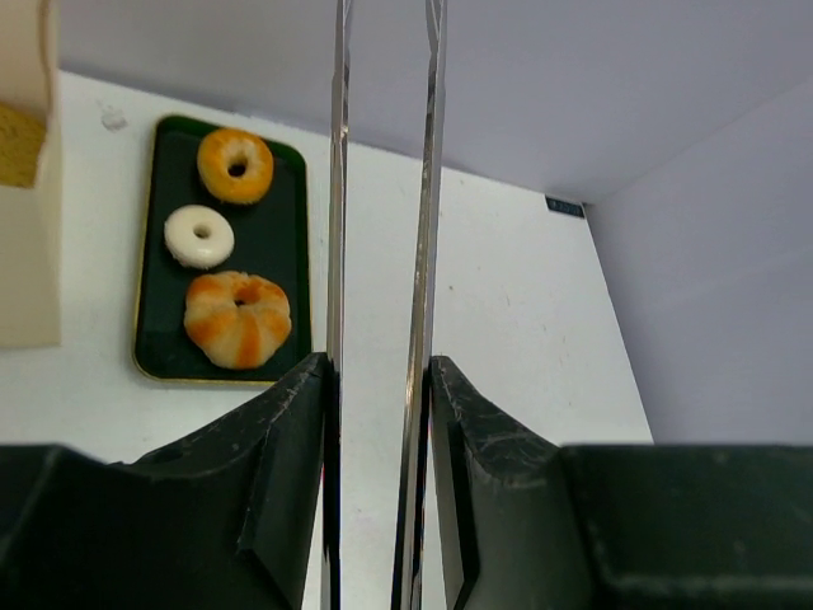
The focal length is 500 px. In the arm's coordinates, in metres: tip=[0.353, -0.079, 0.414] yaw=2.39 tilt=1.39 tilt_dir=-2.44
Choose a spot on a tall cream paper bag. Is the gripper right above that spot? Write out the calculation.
Tall cream paper bag: at (29, 22)
Going straight down, the gripper lands at: (161, 493)
Gap right in the picture: about -0.183 m
Gap up in the picture: about 0.312 m
Picture right, in the arm's axes = (cos(yaw), sin(yaw)) = (cos(2.39), sin(2.39)) = (-0.731, 0.683)
Picture up, in the arm's axes = (-sin(yaw), cos(yaw)) = (-0.683, -0.731)
Move = gap right * picture right + gap up * picture up = -0.183 * (-0.731, 0.683) + 0.312 * (-0.683, -0.731) = (-0.079, -0.353) m
Goal = tip + move = (0.353, -0.079) + (-0.079, -0.353) = (0.274, -0.432) m
Length of the move = sqrt((-0.079)^2 + (-0.353)^2) = 0.362 m
Lined up (within 0.02 m)? 0.362 >= 0.02, so no
